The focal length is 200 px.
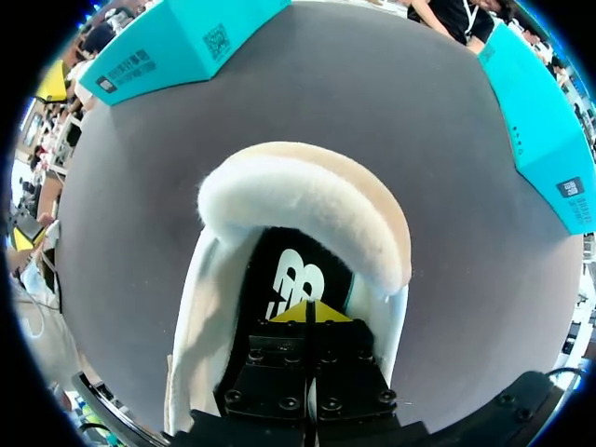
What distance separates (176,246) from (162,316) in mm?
78

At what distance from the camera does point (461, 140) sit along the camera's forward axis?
0.487ft

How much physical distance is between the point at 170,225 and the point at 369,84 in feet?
0.795

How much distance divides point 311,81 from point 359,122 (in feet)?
0.234

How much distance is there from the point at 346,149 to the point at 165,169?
0.596 ft

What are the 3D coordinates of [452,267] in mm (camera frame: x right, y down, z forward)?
(122, 34, 137)

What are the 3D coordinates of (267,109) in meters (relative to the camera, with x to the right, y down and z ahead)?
(-0.041, -0.113, 0.157)

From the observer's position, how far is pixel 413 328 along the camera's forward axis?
5.25 inches

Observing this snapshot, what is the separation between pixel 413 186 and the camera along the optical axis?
0.145m

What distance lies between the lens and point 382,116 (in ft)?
0.501

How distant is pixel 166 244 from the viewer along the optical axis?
0.148m

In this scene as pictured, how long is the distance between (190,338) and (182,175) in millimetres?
153

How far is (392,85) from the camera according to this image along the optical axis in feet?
0.514

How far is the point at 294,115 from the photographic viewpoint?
15.5cm

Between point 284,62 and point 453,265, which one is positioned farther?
point 284,62

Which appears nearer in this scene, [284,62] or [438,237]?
[438,237]

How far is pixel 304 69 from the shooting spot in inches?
6.37

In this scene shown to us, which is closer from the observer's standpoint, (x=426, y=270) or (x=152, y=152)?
(x=426, y=270)

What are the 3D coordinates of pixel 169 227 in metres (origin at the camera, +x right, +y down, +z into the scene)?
(-0.133, -0.001, 0.149)

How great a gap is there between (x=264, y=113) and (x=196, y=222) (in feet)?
0.382

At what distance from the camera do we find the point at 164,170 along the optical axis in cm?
15.6
